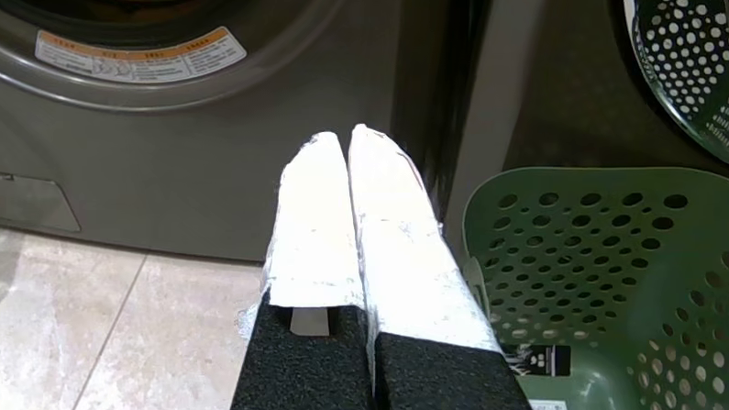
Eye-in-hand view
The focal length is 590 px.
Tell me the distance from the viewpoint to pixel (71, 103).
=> 0.638 metres
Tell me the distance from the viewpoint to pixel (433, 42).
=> 0.592 metres
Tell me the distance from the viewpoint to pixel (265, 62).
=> 0.586 metres
